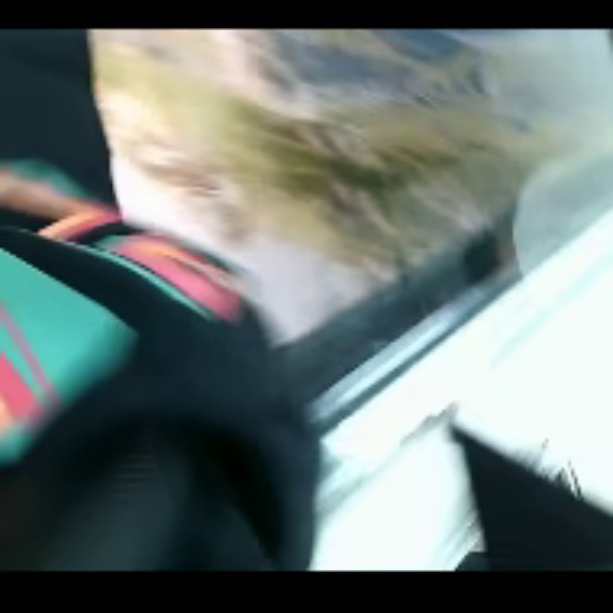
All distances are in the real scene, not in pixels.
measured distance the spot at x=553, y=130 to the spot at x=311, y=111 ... 284 millimeters.
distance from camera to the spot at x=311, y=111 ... 450 millimeters.
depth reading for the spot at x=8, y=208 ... 316 millimeters.
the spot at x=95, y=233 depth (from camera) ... 343 millimeters.
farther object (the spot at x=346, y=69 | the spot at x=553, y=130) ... The spot at x=553, y=130.
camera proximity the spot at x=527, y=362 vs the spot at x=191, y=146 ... The spot at x=191, y=146.
